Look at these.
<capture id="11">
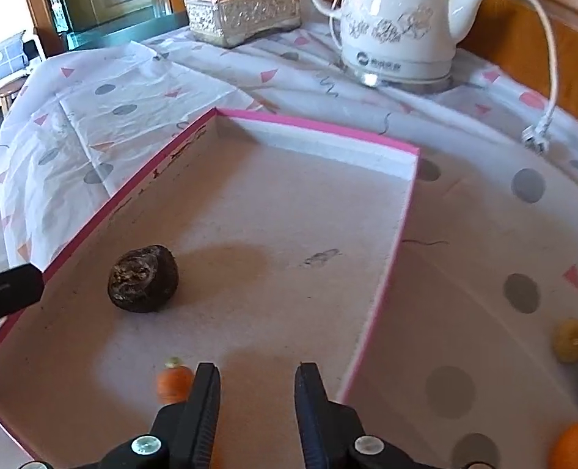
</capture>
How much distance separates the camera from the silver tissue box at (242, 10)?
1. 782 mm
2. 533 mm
2. 533 mm
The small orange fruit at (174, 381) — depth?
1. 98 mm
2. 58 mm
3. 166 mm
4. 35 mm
3. 166 mm
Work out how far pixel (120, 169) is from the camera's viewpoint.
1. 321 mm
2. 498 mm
1. 321 mm
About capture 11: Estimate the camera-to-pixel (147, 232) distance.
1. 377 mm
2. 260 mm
2. 260 mm
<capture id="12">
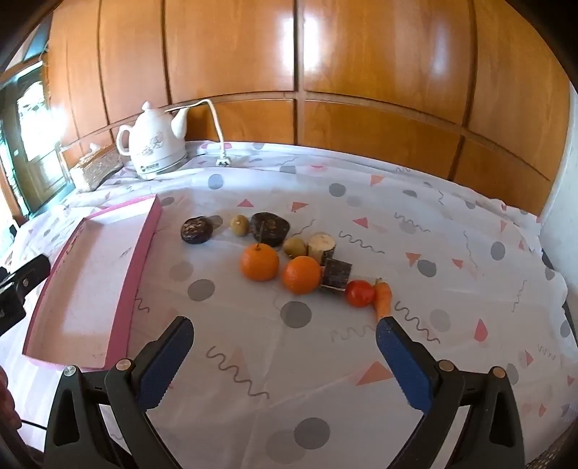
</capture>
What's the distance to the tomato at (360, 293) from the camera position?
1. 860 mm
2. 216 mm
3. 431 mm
2. 216 mm
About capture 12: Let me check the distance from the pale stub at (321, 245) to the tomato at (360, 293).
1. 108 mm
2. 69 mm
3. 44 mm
2. 69 mm
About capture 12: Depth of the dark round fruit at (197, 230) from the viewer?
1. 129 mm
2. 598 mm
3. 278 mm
3. 278 mm
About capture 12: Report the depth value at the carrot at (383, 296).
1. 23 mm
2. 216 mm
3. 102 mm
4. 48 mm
2. 216 mm
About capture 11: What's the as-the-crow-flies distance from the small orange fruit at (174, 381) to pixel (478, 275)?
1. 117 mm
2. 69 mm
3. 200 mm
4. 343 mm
3. 200 mm
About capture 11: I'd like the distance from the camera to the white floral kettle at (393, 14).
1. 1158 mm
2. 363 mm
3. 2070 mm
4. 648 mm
2. 363 mm
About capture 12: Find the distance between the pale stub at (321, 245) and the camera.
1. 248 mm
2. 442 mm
1. 248 mm
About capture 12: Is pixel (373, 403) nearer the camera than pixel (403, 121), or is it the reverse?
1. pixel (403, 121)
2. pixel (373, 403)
2. pixel (373, 403)
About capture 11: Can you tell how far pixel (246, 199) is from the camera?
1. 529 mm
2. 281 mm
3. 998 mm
2. 281 mm
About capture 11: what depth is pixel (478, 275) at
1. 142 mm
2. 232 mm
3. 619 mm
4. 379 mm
2. 232 mm
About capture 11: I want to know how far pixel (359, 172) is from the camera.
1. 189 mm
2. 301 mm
2. 301 mm
